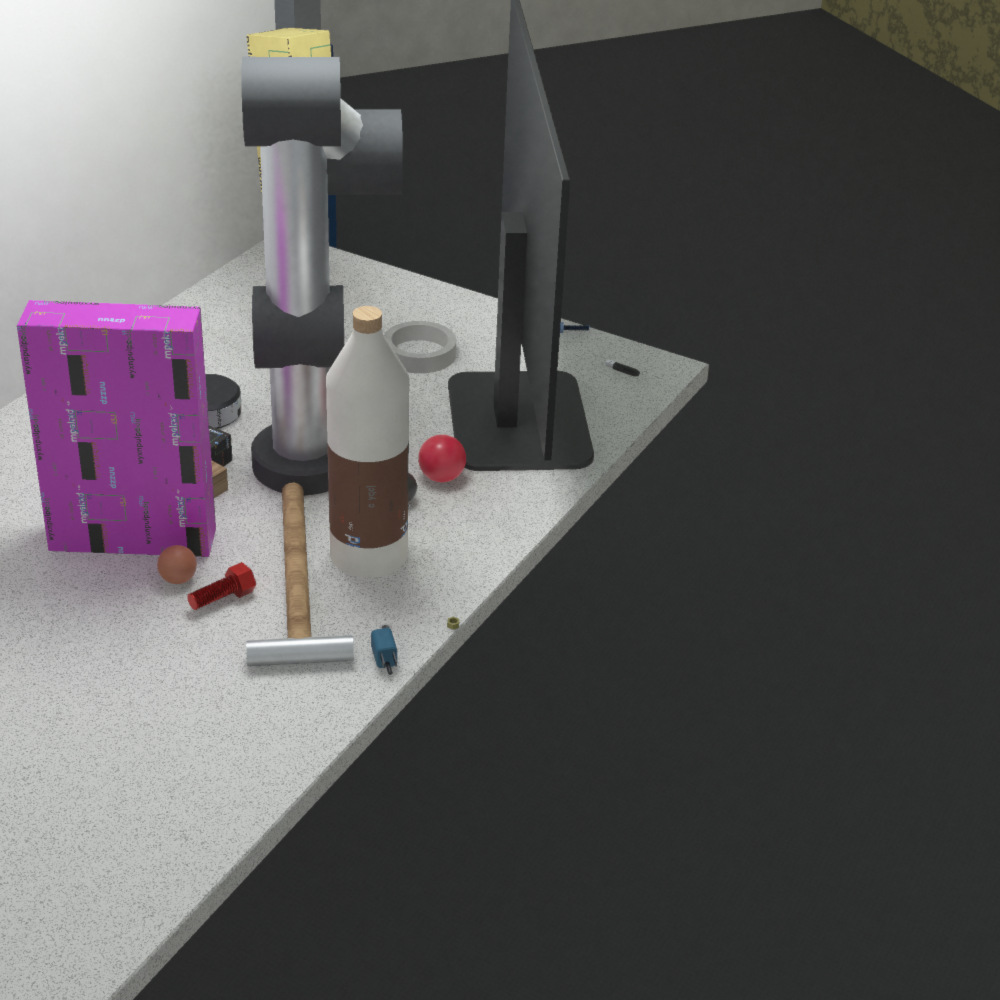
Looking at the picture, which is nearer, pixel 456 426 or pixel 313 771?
pixel 313 771

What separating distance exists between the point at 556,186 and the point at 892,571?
5.775ft

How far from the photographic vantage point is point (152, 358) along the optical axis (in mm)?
1800

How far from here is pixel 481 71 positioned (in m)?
5.286

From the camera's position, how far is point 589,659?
307.0cm

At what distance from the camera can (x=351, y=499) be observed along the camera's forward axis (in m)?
1.874

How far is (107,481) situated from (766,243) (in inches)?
111.47

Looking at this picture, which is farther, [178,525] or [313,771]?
[178,525]

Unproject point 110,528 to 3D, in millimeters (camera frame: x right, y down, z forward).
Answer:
(-433, 32, 1928)

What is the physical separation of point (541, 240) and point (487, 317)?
0.528 metres

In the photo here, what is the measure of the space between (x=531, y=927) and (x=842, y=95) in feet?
11.156

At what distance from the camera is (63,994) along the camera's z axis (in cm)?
145.6

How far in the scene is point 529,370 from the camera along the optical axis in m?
2.036

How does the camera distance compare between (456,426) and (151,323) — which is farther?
(456,426)

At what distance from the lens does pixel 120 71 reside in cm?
217.8

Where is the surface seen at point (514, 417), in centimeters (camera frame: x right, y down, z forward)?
(1.8, -10.3, 216.6)

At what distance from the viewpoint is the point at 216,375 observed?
2.200m
